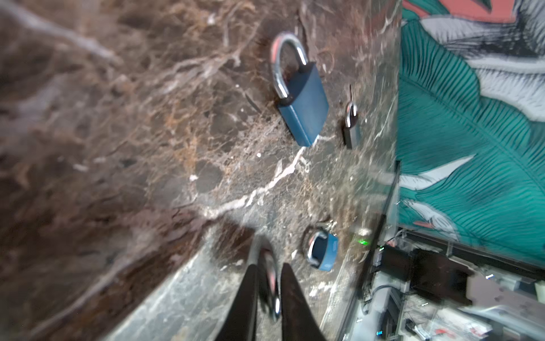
A helper must lay a rope straight from the camera to one object. Which requires the shortest rope, the smaller black padlock located at column 350, row 130 or the dark padlock located at column 303, row 107? -> The dark padlock.
Does reaching the silver shackle located at column 286, row 37 with the camera take a longer move than reaching the smaller black padlock located at column 350, row 130? -> No.
To separate the smaller black padlock located at column 350, row 130 from the gripper, is it good advice to move the smaller black padlock located at column 350, row 130 toward the camera image's right? -> Yes.
